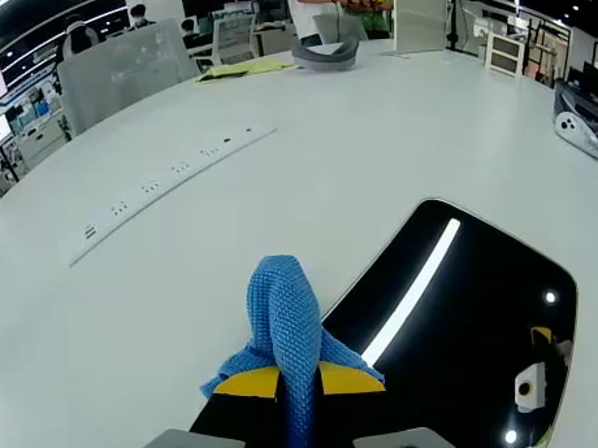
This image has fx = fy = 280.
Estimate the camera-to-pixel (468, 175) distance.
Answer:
Approximately 24.6 centimeters.
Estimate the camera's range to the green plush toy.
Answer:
I can't spot any green plush toy.
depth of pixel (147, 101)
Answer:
Approximately 64.8 centimeters.
